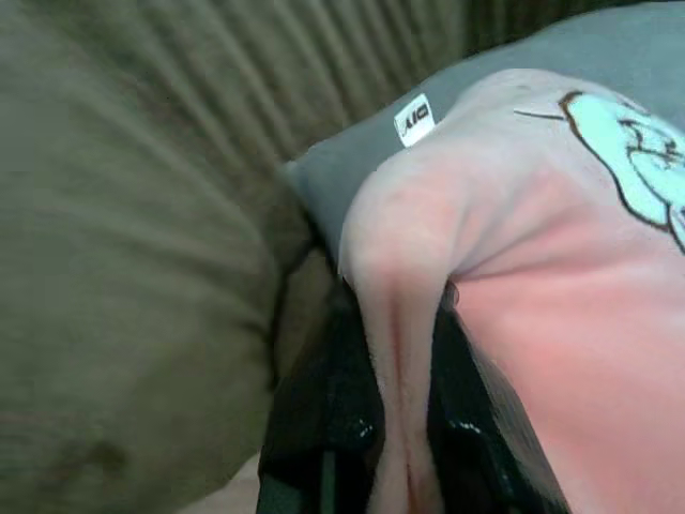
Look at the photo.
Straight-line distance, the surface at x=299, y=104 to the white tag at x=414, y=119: 0.147 m.
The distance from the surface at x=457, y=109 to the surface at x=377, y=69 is 0.337 m.
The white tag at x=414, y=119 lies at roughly 0.317 m from the camera.
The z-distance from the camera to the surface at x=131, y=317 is 0.250 m.
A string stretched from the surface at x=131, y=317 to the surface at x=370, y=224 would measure 0.220 m.
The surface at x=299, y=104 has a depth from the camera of 0.419 m.
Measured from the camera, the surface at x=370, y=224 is 0.076 m away.
